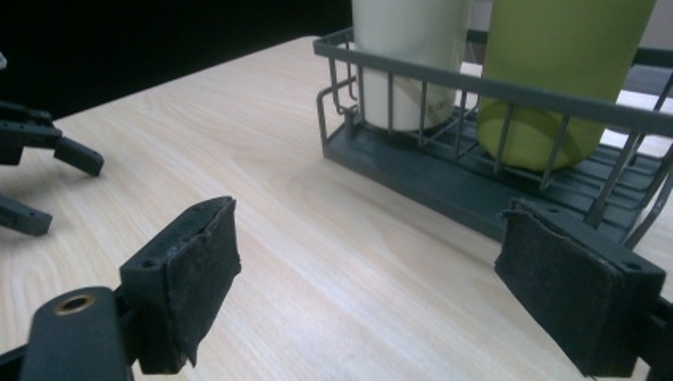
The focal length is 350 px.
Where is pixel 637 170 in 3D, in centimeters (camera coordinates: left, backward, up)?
(-17.6, -20.0, 1.1)

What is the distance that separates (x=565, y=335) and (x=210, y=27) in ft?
2.370

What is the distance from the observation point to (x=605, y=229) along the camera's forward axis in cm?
19.8

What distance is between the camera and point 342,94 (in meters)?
0.437

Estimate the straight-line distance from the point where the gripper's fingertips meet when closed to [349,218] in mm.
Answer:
144

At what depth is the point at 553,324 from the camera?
0.078 metres

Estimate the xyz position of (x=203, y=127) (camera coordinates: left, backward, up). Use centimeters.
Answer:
(15.1, -39.5, 7.2)

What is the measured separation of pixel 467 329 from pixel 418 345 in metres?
0.028

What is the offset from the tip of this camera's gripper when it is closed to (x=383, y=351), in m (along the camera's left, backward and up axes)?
(-0.015, -0.064, -0.076)

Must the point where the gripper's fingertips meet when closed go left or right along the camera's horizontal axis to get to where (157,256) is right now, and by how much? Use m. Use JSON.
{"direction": "left", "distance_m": 0.043}

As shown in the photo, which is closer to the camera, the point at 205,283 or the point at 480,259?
the point at 205,283

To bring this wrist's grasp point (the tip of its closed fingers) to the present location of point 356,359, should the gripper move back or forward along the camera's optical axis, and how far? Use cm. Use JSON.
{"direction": "forward", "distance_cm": 6.2}

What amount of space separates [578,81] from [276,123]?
0.289 metres

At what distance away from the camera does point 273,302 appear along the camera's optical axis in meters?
0.205

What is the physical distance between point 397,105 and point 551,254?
0.589 feet

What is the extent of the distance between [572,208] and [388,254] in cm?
11.6

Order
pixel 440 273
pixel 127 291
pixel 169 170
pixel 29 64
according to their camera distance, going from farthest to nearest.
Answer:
1. pixel 29 64
2. pixel 169 170
3. pixel 440 273
4. pixel 127 291

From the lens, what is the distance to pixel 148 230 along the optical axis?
0.267 metres

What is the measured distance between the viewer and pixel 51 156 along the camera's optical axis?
0.373m

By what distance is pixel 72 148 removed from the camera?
31.3 centimetres

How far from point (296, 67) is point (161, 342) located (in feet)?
1.669

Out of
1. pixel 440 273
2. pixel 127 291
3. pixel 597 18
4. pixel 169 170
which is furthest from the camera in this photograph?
pixel 169 170

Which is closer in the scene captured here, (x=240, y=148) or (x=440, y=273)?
(x=440, y=273)

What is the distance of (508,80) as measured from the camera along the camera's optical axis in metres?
0.183

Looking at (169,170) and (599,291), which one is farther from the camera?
(169,170)

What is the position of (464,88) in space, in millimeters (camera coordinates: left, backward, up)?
(-71, -191, 57)

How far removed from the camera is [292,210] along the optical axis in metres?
0.269
